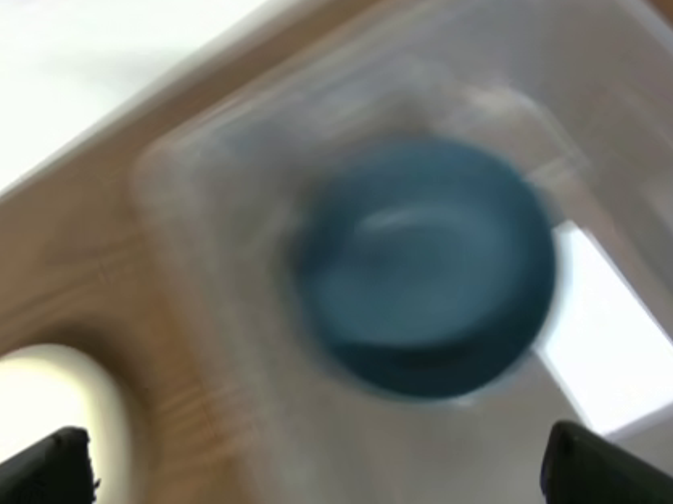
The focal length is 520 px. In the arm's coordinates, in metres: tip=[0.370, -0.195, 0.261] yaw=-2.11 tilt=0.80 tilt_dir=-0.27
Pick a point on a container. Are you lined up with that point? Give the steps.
Container: pixel (533, 66)
Spot straight below the gripper: (412, 440)
Error right in the picture ≈ 0.106 m
Error up in the picture ≈ 0.272 m
Picture right, in the arm's axes = (cos(yaw), sin(yaw)) = (cos(-2.11), sin(-2.11)) = (-0.513, -0.858)
Picture up, in the arm's axes = (-sin(yaw), cos(yaw)) = (0.858, -0.513)
Move = error right * picture right + error up * picture up = 0.106 * (-0.513, -0.858) + 0.272 * (0.858, -0.513) = (0.179, -0.230) m
Goal = tip + move = (0.370, -0.195) + (0.179, -0.230) = (0.549, -0.425) m
Length of the move = sqrt(0.179^2 + (-0.230)^2) = 0.291 m
Lined up (within 0.02 m)? 0.291 >= 0.02, so no
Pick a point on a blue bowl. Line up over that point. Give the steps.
Blue bowl: pixel (422, 256)
Spot straight below the gripper: (412, 440)
Error right in the picture ≈ 0.015 m
Error up in the picture ≈ 0.117 m
Picture right, in the arm's axes = (cos(yaw), sin(yaw)) = (cos(-2.11), sin(-2.11)) = (-0.513, -0.858)
Picture up, in the arm's axes = (-sin(yaw), cos(yaw)) = (0.858, -0.513)
Move = error right * picture right + error up * picture up = 0.015 * (-0.513, -0.858) + 0.117 * (0.858, -0.513) = (0.093, -0.073) m
Goal = tip + move = (0.370, -0.195) + (0.093, -0.073) = (0.463, -0.268) m
Length of the move = sqrt(0.093^2 + (-0.073)^2) = 0.118 m
Lined up to begin with (within 0.02 m)? 0.118 >= 0.02, so no
